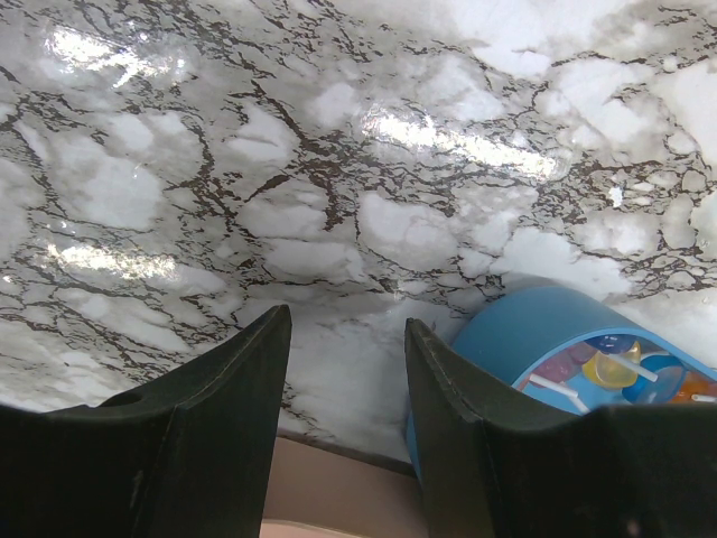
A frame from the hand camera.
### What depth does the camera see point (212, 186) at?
0.13 m

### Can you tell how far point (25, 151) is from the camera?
0.12 m

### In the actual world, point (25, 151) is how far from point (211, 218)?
0.05 m

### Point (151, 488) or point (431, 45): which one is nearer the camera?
Point (151, 488)

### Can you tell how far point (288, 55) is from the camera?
0.12 m

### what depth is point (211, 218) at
0.14 m

